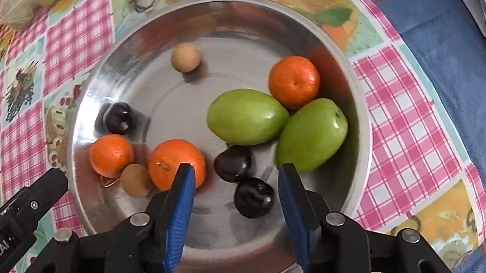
[request] How wide is the green fruit at (241, 116) from the gripper's point of view?
A: 65 millimeters B: 45 millimeters C: 31 millimeters
[reply] B
[request] distance from camera to the green fruit at (241, 116)?
A: 80 millimeters B: 165 millimeters
[reply] B
